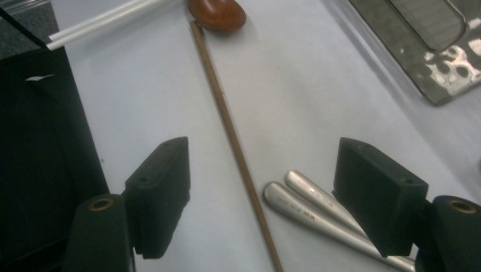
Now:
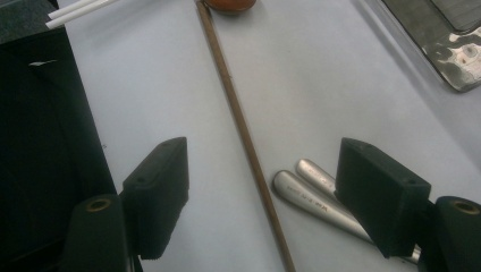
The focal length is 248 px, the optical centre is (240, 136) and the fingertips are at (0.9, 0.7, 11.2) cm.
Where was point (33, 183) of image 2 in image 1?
[29, 194]
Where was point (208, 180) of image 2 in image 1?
[201, 191]
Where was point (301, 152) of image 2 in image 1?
[290, 163]
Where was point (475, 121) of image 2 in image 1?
[452, 133]
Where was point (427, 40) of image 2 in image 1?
[406, 57]
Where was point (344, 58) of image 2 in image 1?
[330, 74]
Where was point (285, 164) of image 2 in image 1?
[274, 176]
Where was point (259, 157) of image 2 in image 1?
[250, 168]
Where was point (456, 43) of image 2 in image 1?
[431, 60]
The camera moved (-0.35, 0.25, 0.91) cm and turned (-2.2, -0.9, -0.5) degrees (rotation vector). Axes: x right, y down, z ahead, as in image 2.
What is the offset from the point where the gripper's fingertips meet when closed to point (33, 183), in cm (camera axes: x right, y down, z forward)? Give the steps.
Same point in image 1: (29, 194)
Lens distortion: small
With the camera's turn undone = (29, 194) rotated by (2.2, 0.9, 0.5) degrees = (37, 182)
Shift in x = 37 - 33 = 4 px, too small to triangulate
Depth by eye ≈ 18.8 cm
Right of the camera ≈ -15.9 cm
Down from the camera ≈ 3.6 cm
Offset = (right, down, depth) - fingertips = (-15.9, 3.6, 18.8) - (0.9, 0.7, 11.2) = (-16.8, 2.9, 7.6) cm
If I closed now, would that point be between the fingertips? no
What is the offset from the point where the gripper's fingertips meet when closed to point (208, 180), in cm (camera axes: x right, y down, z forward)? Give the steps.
Same point in image 1: (201, 191)
Lens distortion: small
With the camera's turn undone = (201, 191) rotated by (2.2, 0.9, 0.5) degrees = (205, 181)
Shift in x = 205 - 208 = -3 px, too small to triangulate
Depth by eye ≈ 17.4 cm
Right of the camera = (x - centre x) · depth / focal length = (208 - 240) · 17.4 / 248 = -2.2 cm
Down from the camera = (y - centre y) · depth / focal length = (180 - 136) · 17.4 / 248 = 3.1 cm
Offset = (right, down, depth) - fingertips = (-2.2, 3.1, 17.4) - (0.9, 0.7, 11.2) = (-3.1, 2.4, 6.2) cm
If I closed now, would that point be between the fingertips? no
